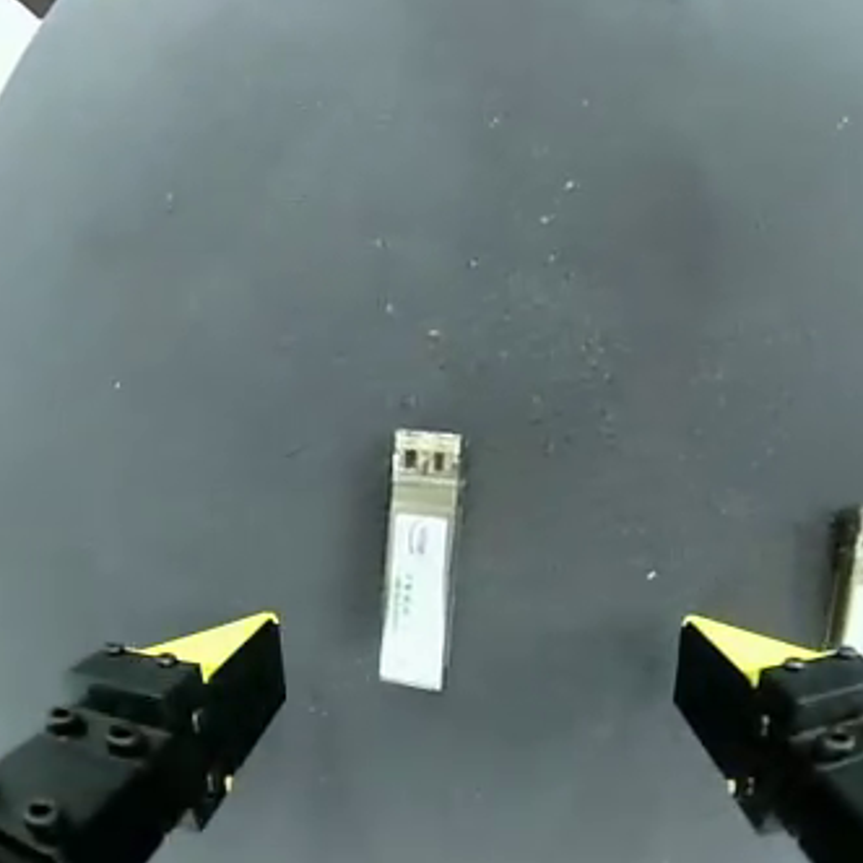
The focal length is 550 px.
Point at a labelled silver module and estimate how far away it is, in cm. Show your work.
Location: (427, 466)
Edge pixels: (385, 558), (450, 561)
Size in the image = sqrt((450 - 385)^2 + (561 - 558)^2) = 65 px
Physical size: about 1.4 cm
Distance from the camera = focal length * physical size / size in the image = 550 * 1.4 / 65 = 11.8 cm
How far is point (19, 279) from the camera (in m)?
0.146
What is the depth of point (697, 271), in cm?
11.7
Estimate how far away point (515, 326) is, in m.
0.121
